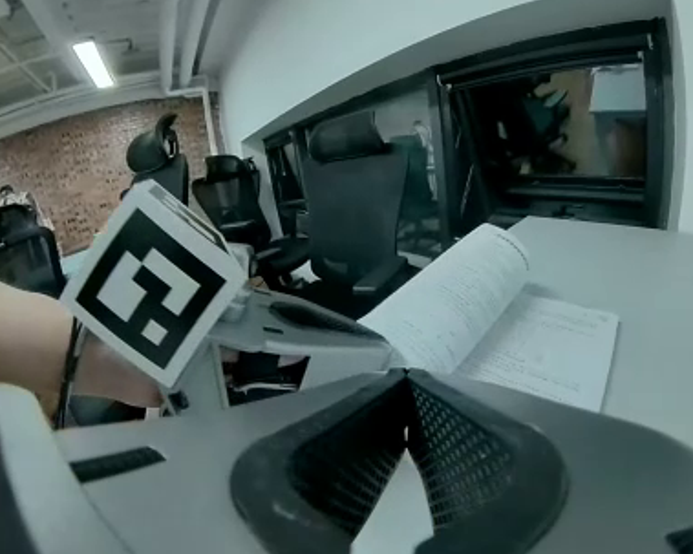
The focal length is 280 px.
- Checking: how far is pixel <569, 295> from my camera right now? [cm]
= 31
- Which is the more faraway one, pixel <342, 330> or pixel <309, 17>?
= pixel <309, 17>
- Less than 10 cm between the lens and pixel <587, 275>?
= Nope
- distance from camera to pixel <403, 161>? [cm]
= 92
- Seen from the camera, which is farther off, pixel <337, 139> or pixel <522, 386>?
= pixel <337, 139>
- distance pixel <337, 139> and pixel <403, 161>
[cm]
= 29
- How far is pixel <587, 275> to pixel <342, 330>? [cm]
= 40
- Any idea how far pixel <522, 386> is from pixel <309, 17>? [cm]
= 182
